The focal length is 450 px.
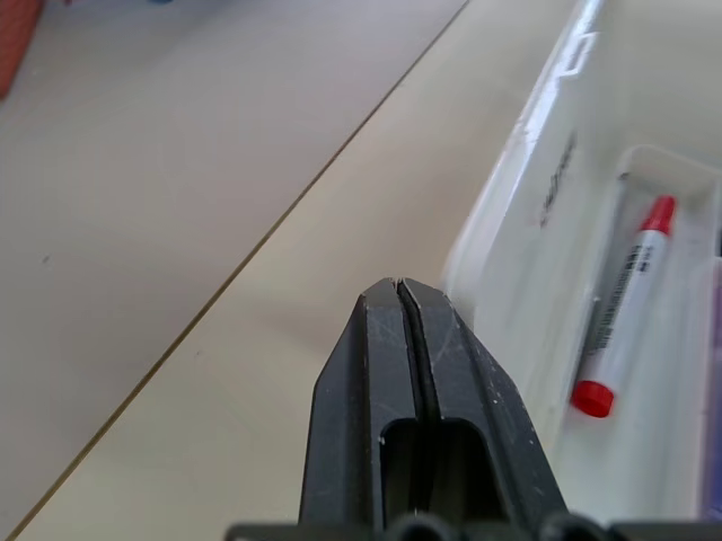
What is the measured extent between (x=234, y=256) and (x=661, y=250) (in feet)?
0.630

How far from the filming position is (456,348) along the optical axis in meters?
0.070

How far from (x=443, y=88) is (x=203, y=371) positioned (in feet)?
0.690

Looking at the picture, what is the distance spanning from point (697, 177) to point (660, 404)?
0.449ft

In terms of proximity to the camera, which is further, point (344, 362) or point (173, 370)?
point (173, 370)

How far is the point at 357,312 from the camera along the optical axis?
8.1cm

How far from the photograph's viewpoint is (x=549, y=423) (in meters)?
0.157

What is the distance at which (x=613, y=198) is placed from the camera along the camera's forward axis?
215mm

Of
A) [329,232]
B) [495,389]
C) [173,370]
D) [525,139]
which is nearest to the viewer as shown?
[495,389]

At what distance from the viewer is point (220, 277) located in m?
0.187

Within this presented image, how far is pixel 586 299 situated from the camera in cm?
18.4

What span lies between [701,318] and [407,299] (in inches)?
6.84

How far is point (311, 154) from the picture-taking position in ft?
0.752

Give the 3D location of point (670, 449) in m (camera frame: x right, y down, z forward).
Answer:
(0.112, 0.064, 0.159)

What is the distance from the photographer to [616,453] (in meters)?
0.156

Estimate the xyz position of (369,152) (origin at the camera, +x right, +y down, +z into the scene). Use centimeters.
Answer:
(0.5, -6.2, 23.3)

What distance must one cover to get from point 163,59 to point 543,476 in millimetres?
292

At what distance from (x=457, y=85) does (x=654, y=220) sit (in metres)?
0.135

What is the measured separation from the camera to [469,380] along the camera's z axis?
66 mm

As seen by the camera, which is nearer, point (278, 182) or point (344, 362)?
point (344, 362)

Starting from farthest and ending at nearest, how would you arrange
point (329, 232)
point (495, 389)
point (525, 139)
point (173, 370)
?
point (329, 232) > point (173, 370) > point (525, 139) > point (495, 389)

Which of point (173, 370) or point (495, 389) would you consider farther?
point (173, 370)

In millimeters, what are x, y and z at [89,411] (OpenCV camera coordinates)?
(-94, 49, 154)
